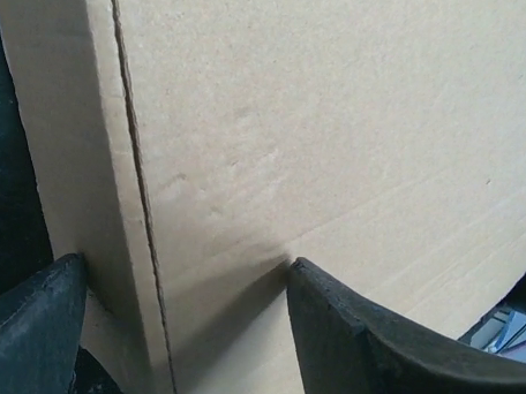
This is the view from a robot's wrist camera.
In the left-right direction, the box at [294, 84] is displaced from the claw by 2.9 cm to the right.
